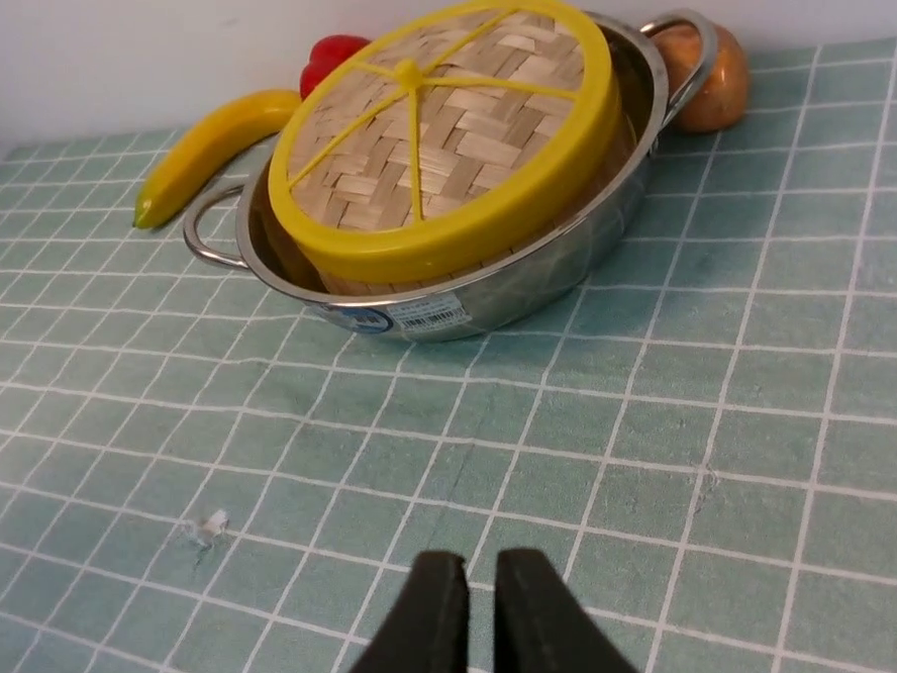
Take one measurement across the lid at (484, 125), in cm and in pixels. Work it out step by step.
Real size: about 20.1 cm
Edges: (281, 223), (610, 66)
Apparent size = sqrt((610 - 281)^2 + (223 - 66)^2) = 365 px
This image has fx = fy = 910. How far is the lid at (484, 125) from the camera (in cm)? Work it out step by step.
Depth = focal length * real size / apparent size = 910 * 20.1 / 365 = 50.1 cm
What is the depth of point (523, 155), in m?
0.477
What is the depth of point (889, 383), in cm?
42.5
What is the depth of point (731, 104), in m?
0.552
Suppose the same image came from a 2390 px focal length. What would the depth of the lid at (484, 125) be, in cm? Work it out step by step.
Depth = focal length * real size / apparent size = 2390 * 20.1 / 365 = 131.6 cm
